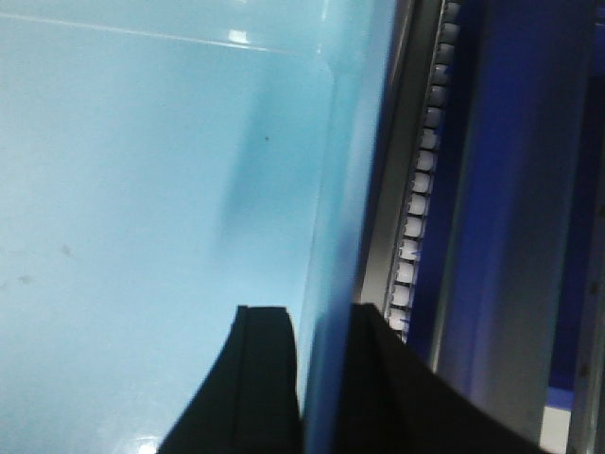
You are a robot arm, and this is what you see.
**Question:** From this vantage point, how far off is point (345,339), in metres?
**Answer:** 0.085 metres

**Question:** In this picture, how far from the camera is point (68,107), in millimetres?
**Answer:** 198 millimetres

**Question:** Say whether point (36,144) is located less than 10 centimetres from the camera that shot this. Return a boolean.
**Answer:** False

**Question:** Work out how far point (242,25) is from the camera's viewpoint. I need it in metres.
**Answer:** 0.203 metres

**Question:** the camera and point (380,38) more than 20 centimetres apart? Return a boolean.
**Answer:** False

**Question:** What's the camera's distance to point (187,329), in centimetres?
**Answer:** 21.1 centimetres

